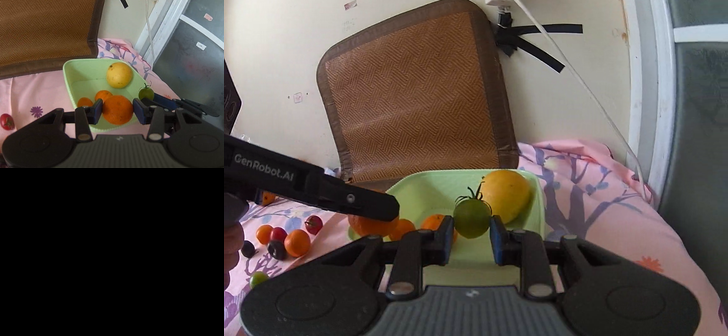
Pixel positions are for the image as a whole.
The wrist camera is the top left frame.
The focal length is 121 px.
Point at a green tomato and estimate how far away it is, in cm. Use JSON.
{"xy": [146, 94], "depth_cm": 20.6}
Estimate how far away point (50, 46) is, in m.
0.305
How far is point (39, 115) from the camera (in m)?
0.170
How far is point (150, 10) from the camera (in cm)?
48.4
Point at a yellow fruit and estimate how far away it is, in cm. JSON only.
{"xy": [119, 74], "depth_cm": 26.8}
